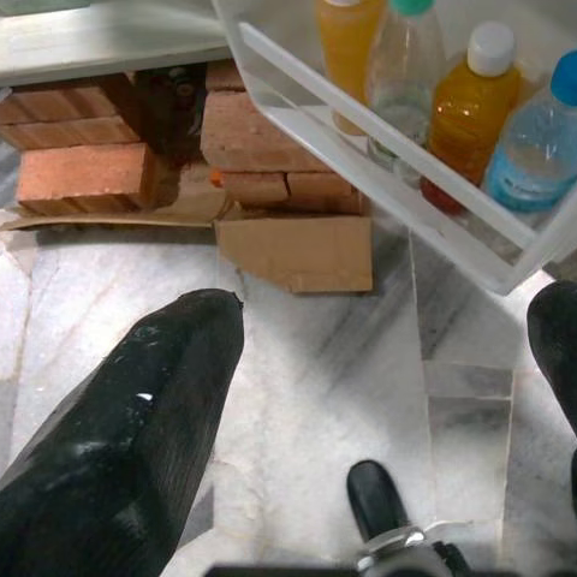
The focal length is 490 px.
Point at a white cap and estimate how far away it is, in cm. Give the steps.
Pixel: (492, 42)
Endpoints: (469, 48), (515, 48)
Span in the image = 515 - 469 = 46 px
Actual span: about 2.9 cm
Distance from the camera = focal length * actual span / span in the image = 490 * 2.9 / 46 = 30.9 cm
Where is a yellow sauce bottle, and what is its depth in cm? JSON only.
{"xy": [348, 21], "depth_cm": 36.1}
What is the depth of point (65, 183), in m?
0.77
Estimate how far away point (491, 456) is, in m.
0.68
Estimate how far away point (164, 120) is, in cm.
82.7
